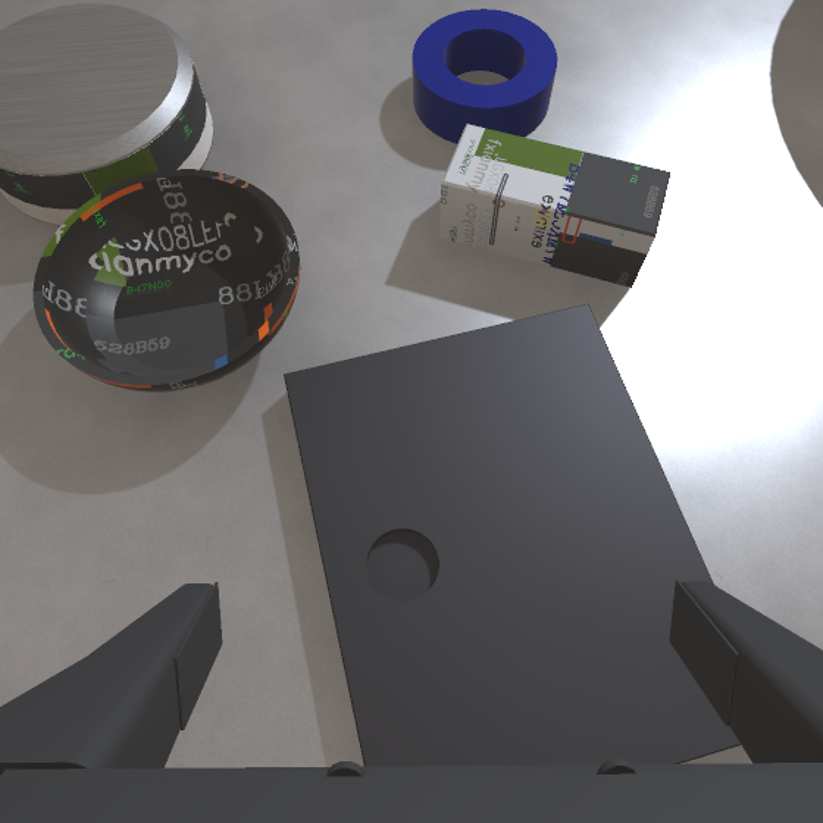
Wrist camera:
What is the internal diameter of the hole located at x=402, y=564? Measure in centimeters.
2.0 cm
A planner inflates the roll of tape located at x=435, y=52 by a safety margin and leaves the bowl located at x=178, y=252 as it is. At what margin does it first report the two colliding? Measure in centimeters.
8.1 cm
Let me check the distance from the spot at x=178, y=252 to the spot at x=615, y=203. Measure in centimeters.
15.0 cm
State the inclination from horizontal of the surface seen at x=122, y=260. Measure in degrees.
42 degrees
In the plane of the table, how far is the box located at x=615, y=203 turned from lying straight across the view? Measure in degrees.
19 degrees
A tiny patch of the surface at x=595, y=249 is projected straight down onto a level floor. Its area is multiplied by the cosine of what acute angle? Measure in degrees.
90 degrees
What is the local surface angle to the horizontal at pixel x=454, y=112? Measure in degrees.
90 degrees
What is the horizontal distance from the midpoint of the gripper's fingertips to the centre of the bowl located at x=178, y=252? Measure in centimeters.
13.6 cm
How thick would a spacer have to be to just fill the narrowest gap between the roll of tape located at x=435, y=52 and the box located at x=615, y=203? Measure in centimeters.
1.9 cm
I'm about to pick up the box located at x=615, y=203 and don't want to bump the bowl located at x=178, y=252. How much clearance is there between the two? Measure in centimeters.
5.1 cm
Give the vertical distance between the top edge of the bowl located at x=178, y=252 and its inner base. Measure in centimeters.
2.1 cm
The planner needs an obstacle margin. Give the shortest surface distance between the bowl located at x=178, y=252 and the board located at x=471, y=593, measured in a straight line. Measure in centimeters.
1.0 cm
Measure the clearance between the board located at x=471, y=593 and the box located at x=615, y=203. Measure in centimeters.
1.9 cm
